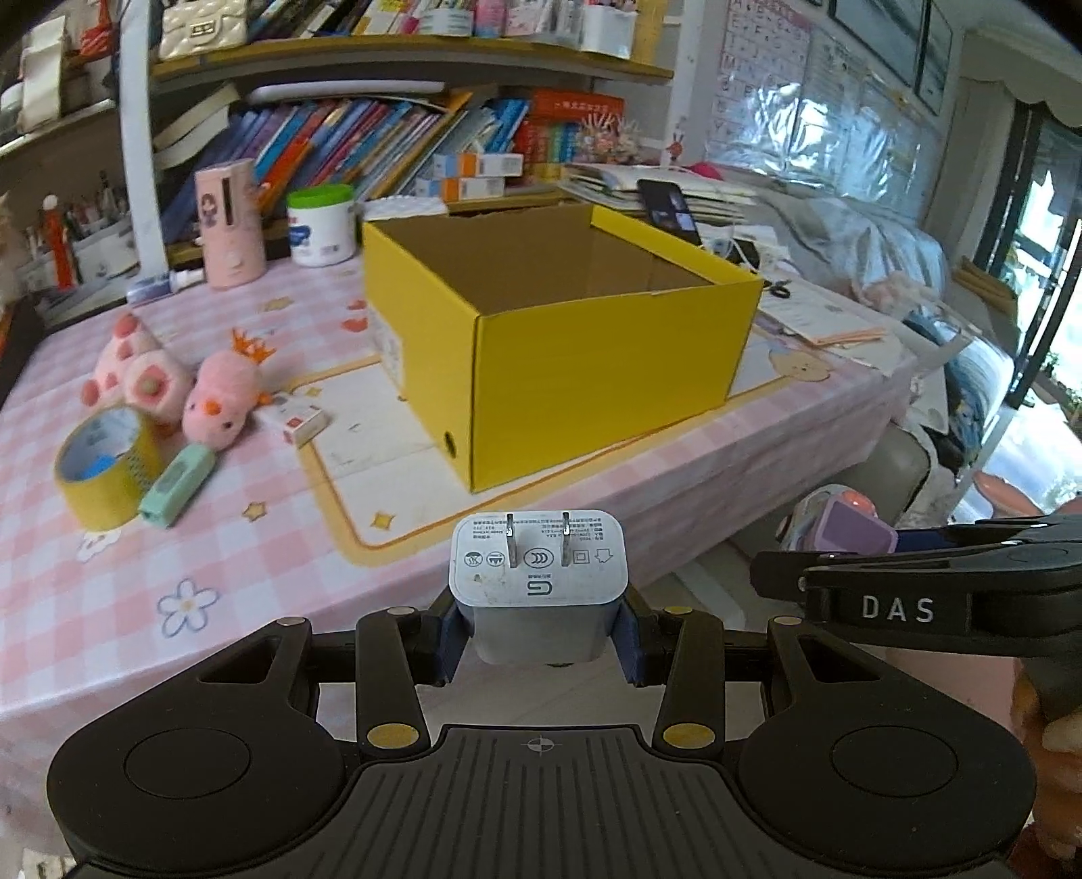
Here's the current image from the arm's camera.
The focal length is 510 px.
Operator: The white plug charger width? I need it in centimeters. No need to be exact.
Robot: 4
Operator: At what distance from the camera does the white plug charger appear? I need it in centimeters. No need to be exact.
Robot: 11
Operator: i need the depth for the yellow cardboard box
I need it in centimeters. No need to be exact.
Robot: 26
